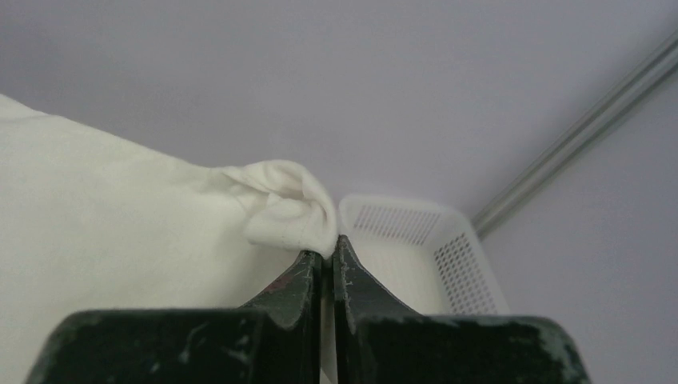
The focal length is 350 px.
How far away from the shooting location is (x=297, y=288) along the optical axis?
88mm

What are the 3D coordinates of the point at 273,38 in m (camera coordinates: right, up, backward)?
(-0.082, 0.195, -0.430)

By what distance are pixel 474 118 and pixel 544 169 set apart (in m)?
0.151

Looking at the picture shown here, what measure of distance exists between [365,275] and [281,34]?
0.404 metres

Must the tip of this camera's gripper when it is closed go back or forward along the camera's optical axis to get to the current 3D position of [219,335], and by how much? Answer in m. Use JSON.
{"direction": "back", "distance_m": 0.117}

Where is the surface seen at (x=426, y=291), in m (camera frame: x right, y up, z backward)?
(0.159, -0.177, -0.628)

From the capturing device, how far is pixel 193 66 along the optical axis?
461 mm

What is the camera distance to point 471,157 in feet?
1.852

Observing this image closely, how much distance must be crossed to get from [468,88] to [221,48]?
13.11 inches

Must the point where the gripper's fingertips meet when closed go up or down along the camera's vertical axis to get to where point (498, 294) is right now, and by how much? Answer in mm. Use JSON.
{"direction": "down", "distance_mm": 143}

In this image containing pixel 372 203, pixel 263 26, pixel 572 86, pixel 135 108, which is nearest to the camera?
pixel 263 26

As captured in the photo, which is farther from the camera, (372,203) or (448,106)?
(372,203)

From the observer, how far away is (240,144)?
559 millimetres

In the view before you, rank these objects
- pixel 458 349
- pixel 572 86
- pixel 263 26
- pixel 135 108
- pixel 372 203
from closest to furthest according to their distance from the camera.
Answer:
pixel 458 349 < pixel 263 26 < pixel 572 86 < pixel 135 108 < pixel 372 203

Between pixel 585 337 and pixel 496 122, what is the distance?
310mm

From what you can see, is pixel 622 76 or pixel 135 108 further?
pixel 135 108

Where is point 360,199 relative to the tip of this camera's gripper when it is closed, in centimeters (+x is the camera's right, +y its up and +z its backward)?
(4.0, 1.2, -43.4)

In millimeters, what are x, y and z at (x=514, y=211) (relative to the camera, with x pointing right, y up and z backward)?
(308, -30, -606)

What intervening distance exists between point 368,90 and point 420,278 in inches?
14.08

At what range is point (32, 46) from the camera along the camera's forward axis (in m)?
0.448

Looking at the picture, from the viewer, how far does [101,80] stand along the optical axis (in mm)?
480

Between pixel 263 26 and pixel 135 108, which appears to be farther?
pixel 135 108

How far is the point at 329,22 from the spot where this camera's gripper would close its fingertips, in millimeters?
349

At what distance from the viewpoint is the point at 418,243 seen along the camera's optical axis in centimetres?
69.4

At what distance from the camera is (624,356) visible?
1.289 ft

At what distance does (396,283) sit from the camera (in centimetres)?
61.5

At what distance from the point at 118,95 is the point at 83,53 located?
6.5 cm
